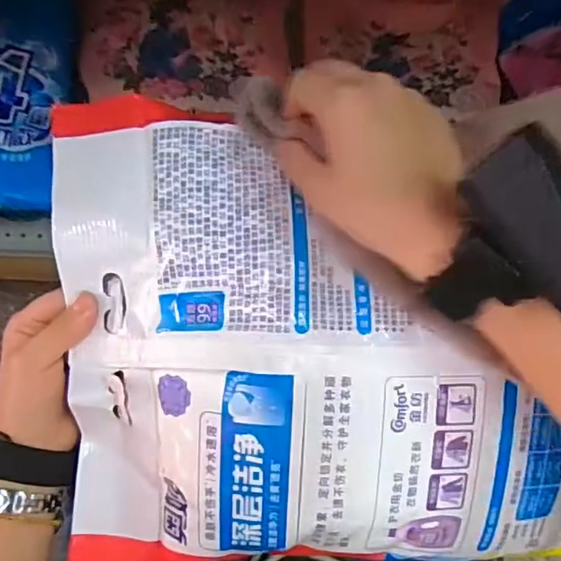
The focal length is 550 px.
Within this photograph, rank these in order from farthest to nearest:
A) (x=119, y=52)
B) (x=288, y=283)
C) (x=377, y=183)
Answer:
(x=119, y=52) > (x=288, y=283) > (x=377, y=183)

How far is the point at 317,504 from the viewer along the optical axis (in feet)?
0.960

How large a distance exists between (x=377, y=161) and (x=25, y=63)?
0.481 m

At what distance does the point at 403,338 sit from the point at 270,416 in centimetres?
8.2

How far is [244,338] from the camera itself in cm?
28.8

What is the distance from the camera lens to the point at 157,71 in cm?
65.4

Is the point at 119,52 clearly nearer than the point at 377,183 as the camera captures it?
No

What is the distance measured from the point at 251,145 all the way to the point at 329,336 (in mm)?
118

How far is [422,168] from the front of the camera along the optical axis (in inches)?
10.03

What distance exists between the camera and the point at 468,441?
0.979 feet

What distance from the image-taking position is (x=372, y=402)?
28.9 centimetres

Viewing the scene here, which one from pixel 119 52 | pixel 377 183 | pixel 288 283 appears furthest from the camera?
pixel 119 52

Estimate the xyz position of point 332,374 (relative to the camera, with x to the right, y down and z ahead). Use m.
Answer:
(0.027, 0.051, 0.287)

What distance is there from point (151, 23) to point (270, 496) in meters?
0.579

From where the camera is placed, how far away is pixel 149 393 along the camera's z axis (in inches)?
12.17

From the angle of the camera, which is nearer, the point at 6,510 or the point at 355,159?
the point at 355,159

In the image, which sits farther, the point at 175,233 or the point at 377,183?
the point at 175,233

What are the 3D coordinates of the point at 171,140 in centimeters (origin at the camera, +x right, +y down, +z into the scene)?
(-6.1, -7.5, 31.6)

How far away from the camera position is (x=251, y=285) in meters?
0.296

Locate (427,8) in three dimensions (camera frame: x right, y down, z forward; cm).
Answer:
(18.7, -34.0, 76.4)

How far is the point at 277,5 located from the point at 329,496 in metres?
0.625

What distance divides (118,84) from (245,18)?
0.180 meters

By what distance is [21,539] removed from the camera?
0.984 ft
